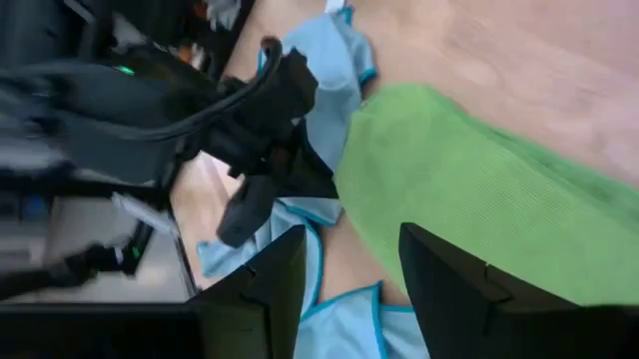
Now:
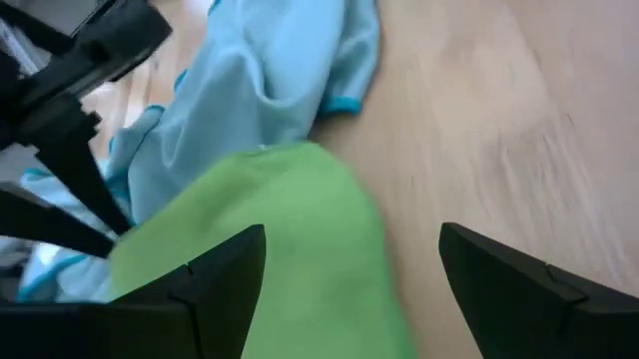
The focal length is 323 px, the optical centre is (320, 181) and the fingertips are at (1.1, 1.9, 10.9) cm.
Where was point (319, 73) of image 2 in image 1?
[350, 64]
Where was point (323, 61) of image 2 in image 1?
[349, 60]
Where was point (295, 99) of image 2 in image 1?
[347, 80]
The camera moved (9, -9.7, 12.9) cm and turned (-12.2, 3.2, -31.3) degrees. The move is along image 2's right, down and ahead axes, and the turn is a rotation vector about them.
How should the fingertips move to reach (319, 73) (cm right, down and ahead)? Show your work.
Match in image 1: (350, 64)
Lens distortion: small
Without the rotation = (350, 64) rotated by (12.2, -3.2, 31.3) degrees = (416, 16)
Disparity in x = 416 − 319 = 97 px
Pixels from centre = 416 − 320 = 96 px
Depth = (focal length × move right − pixels from centre × move ahead) ÷ disparity = (323 × 9 − 96 × 12.9) ÷ 97 = (2907 − 1238.4) ÷ 97 = 1668.6 ÷ 97 = 17.2 cm
Right of the camera = (x − centre x) × depth ÷ focal length = (319 − 320) × 17.2 ÷ 323 = -0.1 cm
Down from the camera = (y − centre y) × depth ÷ focal length = (73 − 181) × 17.2 ÷ 323 = -5.8 cm
Offset = (right, down, depth) − fingertips = (-0.1, -5.8, 17.2) − (1.1, 1.9, 10.9) = (-1.2, -7.7, 6.3) cm
Between the fingers? no
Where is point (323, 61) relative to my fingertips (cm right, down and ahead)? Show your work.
Match in image 1: (349, 60)
Lens distortion: small
Without the rotation = (349, 60) rotated by (12.2, -3.2, 31.3) degrees = (417, 11)
Disparity in x = 417 − 323 = 94 px
Pixels from centre = 417 − 320 = 97 px
Depth = (focal length × move right − pixels from centre × move ahead) ÷ disparity = (323 × 9 − 97 × 12.9) ÷ 94 = (2907 − 1251.3) ÷ 94 = 1655.7 ÷ 94 = 17.6 cm
Right of the camera = (x − centre x) × depth ÷ focal length = (323 − 320) × 17.6 ÷ 323 = 0.2 cm
Down from the camera = (y − centre y) × depth ÷ focal length = (61 − 181) × 17.6 ÷ 323 = -6.5 cm
Offset = (right, down, depth) − fingertips = (0.2, -6.5, 17.6) − (1.1, 1.9, 10.9) = (-0.9, -8.4, 6.7) cm
Between the fingers? no
